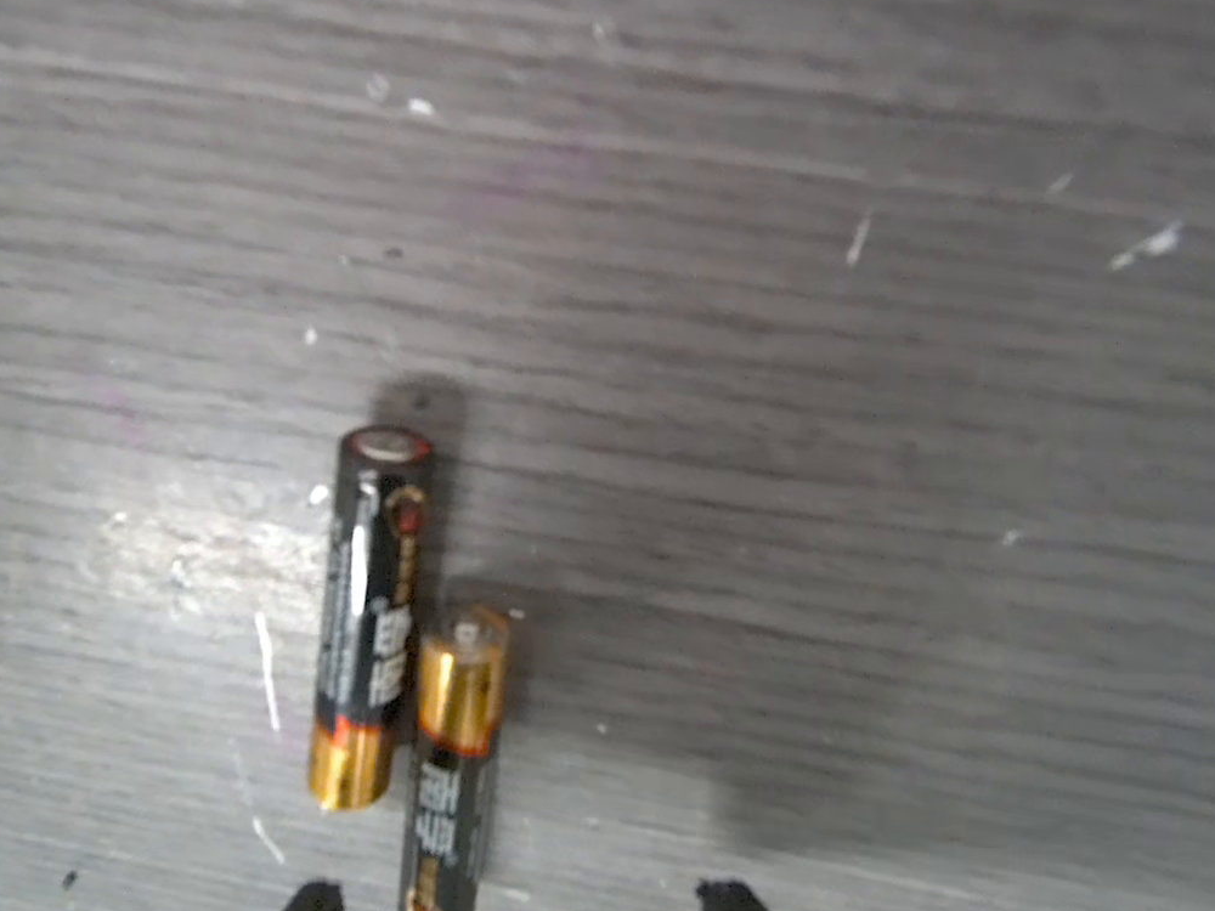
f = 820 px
Q1. real length of the battery @ (x=380, y=456)? Use a full sentence.
A1. In real life, the battery @ (x=380, y=456) is about 4.4 centimetres long.

Q2. Could you estimate how far the battery @ (x=380, y=456) is from the camera? Use a full sentence.
A2. The estimated depth of the battery @ (x=380, y=456) from the camera is 8.3 centimetres.

